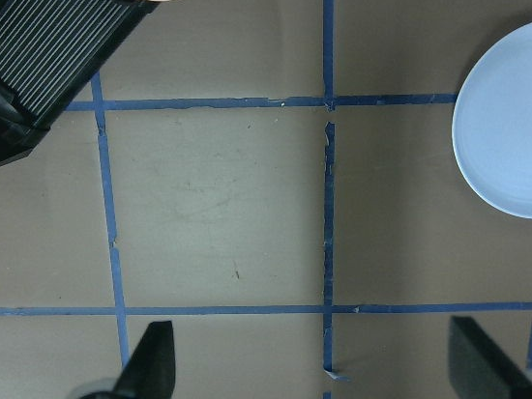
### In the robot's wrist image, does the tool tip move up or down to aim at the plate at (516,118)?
up

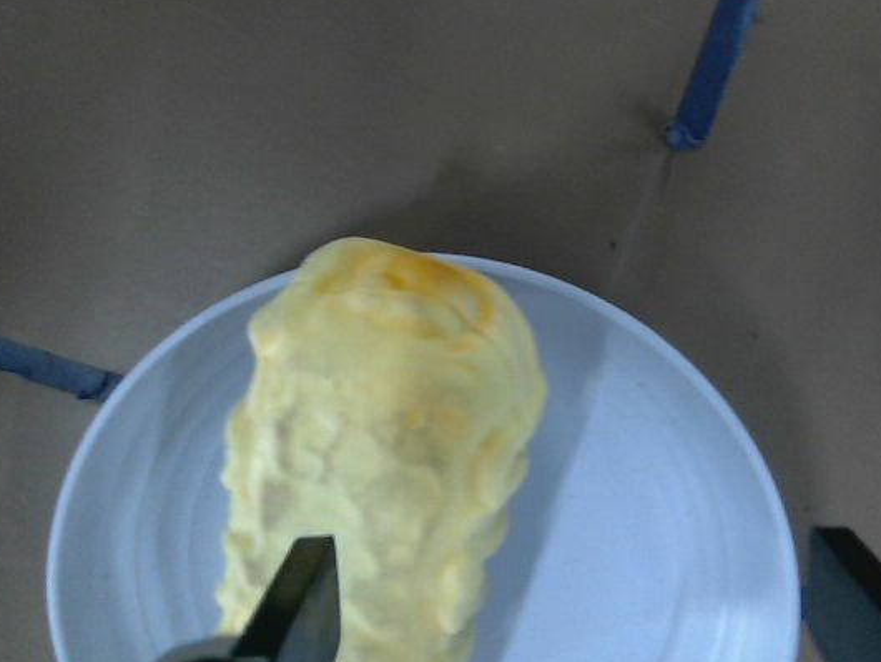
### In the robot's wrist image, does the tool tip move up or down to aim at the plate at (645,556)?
down

